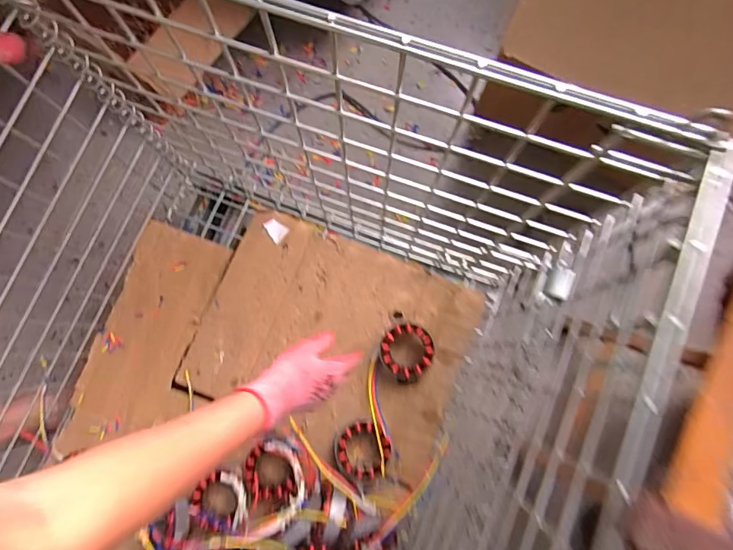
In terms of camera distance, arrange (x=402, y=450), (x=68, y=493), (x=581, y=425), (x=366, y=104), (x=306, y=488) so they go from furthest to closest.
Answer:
(x=366, y=104)
(x=402, y=450)
(x=306, y=488)
(x=581, y=425)
(x=68, y=493)

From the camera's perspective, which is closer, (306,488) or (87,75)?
(87,75)

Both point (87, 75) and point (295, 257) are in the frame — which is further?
point (295, 257)

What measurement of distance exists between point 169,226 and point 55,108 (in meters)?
0.289

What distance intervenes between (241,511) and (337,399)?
215 mm

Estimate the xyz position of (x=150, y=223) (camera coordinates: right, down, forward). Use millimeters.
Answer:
(-369, -88, 753)

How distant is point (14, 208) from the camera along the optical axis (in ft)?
1.613

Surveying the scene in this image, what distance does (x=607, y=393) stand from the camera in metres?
0.308

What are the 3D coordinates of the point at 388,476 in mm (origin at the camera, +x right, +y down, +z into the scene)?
(35, 315, 687)

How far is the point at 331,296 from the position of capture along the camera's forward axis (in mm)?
755

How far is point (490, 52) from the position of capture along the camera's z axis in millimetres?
988

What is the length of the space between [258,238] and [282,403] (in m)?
0.394

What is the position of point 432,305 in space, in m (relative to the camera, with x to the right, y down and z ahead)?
(0.111, 0.051, 0.741)

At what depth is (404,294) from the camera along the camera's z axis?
0.750 meters

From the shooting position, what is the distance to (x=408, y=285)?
2.467 ft

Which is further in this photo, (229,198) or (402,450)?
(229,198)

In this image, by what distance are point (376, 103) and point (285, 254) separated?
400 millimetres

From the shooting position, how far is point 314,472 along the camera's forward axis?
671 mm

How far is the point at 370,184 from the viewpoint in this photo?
87.3 cm

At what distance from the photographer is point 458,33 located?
3.211 ft

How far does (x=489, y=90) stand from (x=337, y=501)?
81.2 cm

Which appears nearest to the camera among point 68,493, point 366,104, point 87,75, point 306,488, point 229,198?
point 68,493

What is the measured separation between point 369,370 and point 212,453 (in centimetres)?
38.1
